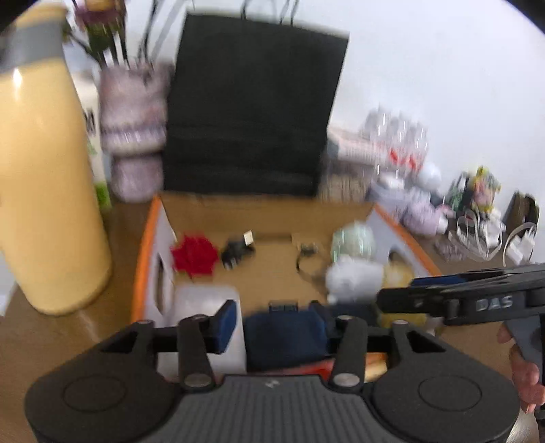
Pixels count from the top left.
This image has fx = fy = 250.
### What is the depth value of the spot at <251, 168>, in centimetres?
about 40.1 cm

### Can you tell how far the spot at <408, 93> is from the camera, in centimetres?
about 44.0 cm

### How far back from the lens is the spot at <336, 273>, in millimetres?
about 284 mm

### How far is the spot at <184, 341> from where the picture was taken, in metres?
about 0.080 m

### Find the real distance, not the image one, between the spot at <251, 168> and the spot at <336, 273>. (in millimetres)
about 224 mm

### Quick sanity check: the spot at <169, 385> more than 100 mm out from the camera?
no

